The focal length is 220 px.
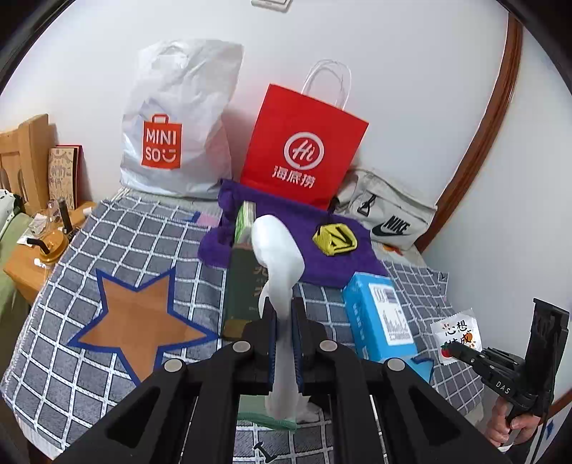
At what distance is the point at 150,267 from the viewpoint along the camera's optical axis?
0.950ft

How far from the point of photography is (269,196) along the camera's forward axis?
19.27 inches

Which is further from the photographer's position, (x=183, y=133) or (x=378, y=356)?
(x=183, y=133)

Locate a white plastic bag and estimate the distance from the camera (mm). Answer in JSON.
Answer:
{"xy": [179, 125], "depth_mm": 296}

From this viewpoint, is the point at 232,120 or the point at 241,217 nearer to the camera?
the point at 241,217

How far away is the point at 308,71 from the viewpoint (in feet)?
1.329

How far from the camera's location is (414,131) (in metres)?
0.517

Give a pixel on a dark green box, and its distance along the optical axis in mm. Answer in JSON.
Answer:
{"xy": [243, 286], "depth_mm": 255}

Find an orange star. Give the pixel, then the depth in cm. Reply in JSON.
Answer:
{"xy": [143, 321], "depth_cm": 22.7}

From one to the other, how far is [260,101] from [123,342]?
0.553 m

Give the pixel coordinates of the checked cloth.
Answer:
(89, 357)

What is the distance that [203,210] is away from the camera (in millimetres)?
429

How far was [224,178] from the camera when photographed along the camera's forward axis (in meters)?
0.446

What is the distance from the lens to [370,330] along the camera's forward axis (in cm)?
28.9

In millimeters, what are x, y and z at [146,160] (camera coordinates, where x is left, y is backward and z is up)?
(259, -335, 167)

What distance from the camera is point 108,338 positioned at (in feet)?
0.615

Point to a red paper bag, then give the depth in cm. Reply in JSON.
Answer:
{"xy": [304, 143], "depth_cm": 42.4}

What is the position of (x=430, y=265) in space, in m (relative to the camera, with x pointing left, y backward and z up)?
(-0.595, -0.740, -0.068)

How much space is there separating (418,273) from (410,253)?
0.352 ft

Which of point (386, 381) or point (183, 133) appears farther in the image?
point (183, 133)

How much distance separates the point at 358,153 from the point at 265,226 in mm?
572

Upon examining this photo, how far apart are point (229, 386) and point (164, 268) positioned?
293 mm

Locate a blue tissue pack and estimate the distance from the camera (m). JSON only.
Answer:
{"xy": [379, 314], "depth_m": 0.302}
